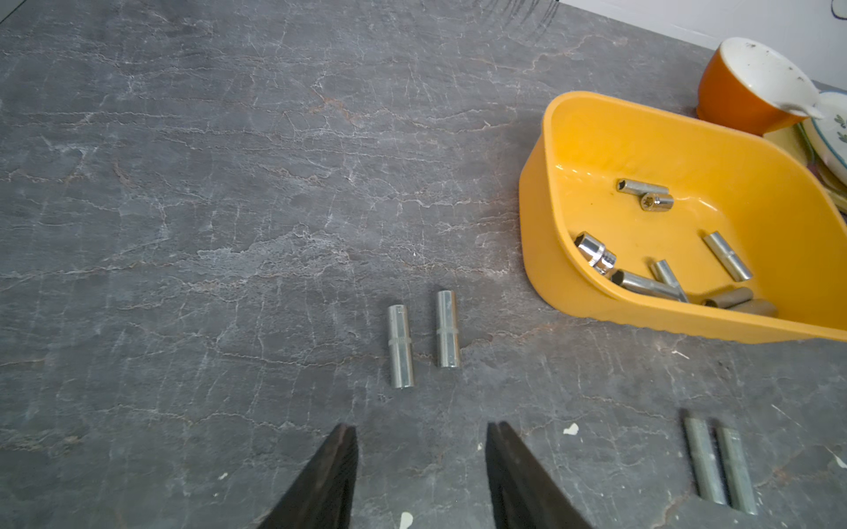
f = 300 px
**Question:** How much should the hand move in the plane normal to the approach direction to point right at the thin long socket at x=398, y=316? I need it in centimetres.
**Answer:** 1.4 cm left; 2.5 cm down

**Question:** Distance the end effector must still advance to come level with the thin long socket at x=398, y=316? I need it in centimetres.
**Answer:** around 9.5 cm

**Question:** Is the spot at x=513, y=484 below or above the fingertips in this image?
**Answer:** below

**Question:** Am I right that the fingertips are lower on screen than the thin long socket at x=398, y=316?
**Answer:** yes

